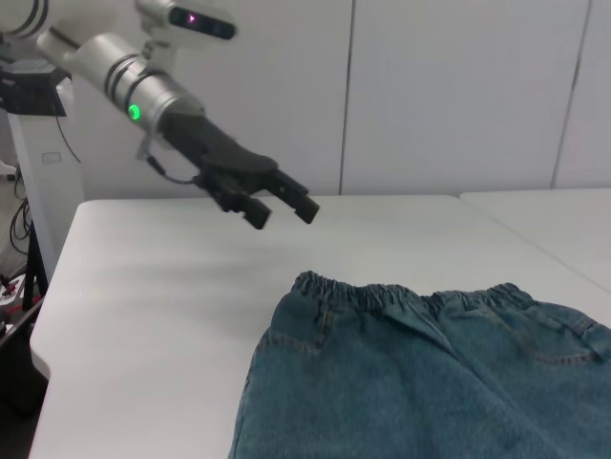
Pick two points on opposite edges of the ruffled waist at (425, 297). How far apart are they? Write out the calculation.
Actual span ≈ 23.2 cm
Edges: (292, 289), (531, 304)
Apparent span = sqrt((531 - 292)^2 + (304 - 289)^2) = 239 px
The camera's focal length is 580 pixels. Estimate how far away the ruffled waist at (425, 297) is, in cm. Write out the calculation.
Distance = focal length * actual span / apparent span = 580 * 23.2 / 239 = 56.3 cm
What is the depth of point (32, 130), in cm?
145.9
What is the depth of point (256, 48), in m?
0.813
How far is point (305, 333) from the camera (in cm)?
49.6
